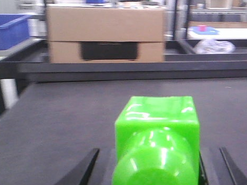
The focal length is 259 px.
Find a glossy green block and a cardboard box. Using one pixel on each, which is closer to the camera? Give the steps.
Glossy green block: at (156, 150), depth ≈ 9.0 cm
Cardboard box: at (105, 31), depth ≈ 100.3 cm
Comparison: 9.0 < 100.3
Closer to the camera: glossy green block
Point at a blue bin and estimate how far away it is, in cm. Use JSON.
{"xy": [11, 29], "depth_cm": 150.5}
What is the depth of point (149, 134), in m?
0.096
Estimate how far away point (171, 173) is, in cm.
8.7
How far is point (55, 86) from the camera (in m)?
0.993
